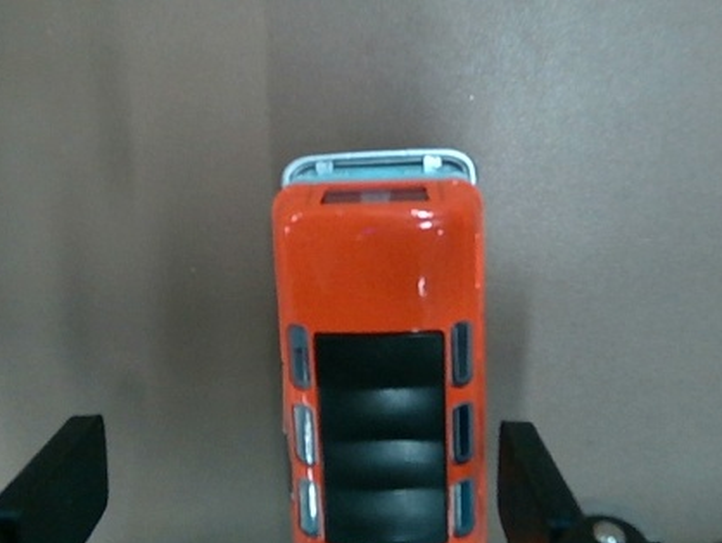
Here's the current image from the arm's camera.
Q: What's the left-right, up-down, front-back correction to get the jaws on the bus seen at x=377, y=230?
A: right 0.02 m, up 0.05 m, back 0.02 m
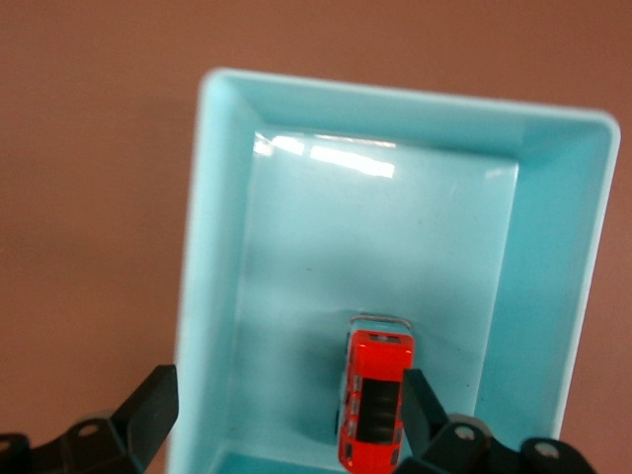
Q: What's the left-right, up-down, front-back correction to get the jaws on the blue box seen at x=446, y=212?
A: right 0.12 m, up 0.06 m, forward 0.16 m
